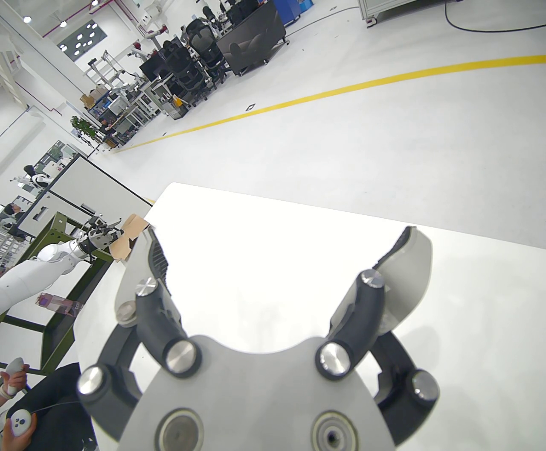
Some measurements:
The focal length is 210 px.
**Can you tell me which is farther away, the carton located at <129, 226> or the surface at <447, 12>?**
the surface at <447, 12>

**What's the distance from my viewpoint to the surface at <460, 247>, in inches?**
8.6 in

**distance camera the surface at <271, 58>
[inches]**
126.9 in

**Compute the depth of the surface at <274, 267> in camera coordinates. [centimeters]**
34.1 cm

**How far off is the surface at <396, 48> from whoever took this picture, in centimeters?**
167.0 cm

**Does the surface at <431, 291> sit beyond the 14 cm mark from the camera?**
yes

